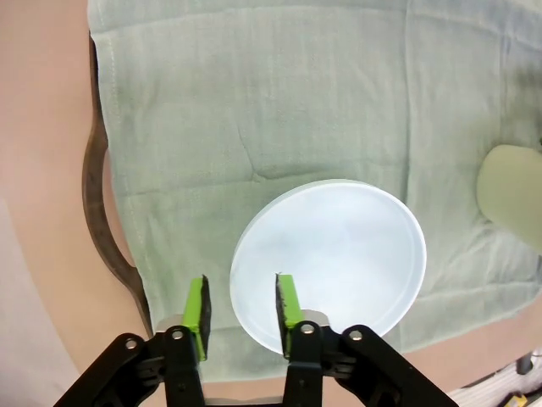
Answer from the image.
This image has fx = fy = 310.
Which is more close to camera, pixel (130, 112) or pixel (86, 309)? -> Pixel (130, 112).
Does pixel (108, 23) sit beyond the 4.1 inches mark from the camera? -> Yes.
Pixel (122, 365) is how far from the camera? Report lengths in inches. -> 3.5 inches.
